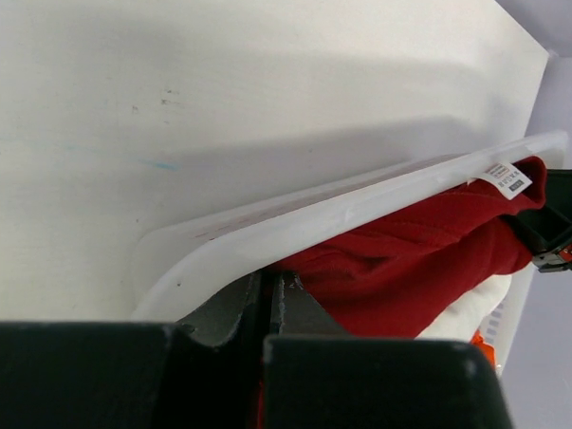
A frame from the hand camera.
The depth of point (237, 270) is 4.5 in.
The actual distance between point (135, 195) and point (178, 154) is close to 1.2 in.
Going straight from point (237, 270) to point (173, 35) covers 4.7 in.
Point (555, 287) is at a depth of 22.4 in.
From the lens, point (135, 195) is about 7.1 in away.
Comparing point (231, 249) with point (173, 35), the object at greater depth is point (173, 35).
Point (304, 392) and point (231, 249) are 3.3 in apart.
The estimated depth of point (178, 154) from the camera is 7.4 in.
